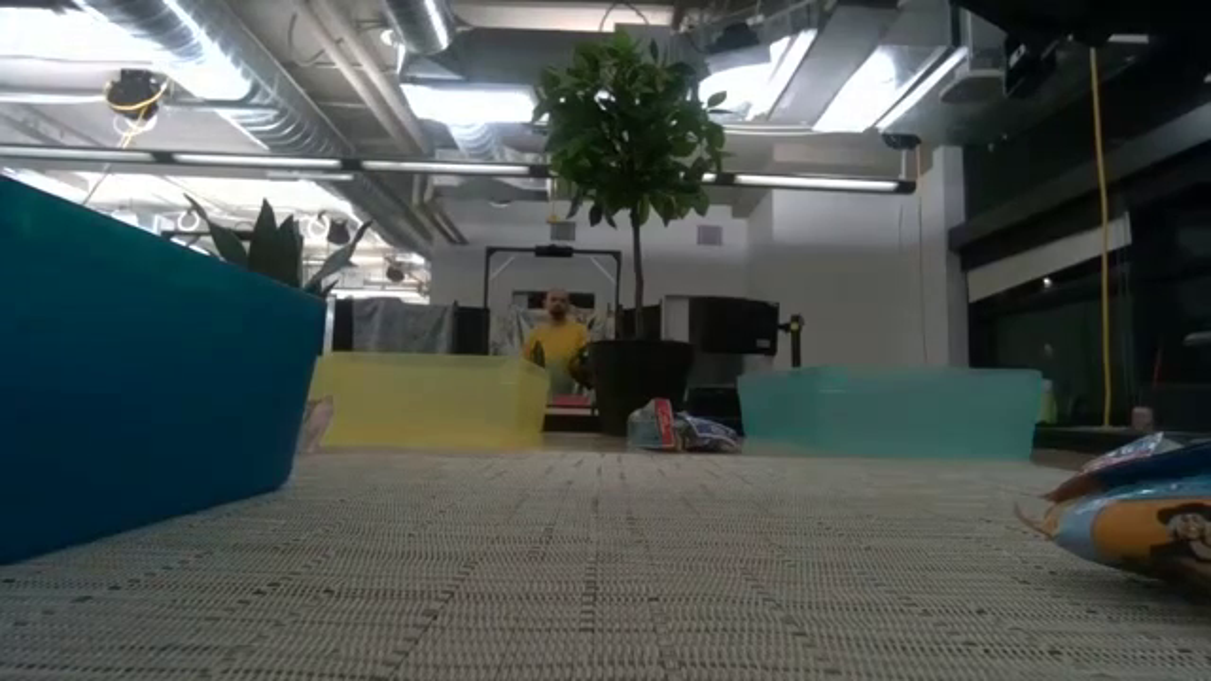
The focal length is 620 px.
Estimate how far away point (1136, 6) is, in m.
0.385
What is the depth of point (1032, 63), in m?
0.485
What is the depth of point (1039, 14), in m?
0.417
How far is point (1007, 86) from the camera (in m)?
0.491
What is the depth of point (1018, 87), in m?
0.476
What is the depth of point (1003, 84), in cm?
49.4
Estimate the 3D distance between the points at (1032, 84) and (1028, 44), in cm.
5.0
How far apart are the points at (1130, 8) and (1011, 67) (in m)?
0.105
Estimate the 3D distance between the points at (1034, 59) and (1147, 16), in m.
0.090
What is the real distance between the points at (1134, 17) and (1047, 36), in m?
0.046
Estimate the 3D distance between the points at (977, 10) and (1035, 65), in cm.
9.8
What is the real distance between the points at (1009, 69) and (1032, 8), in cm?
9.8
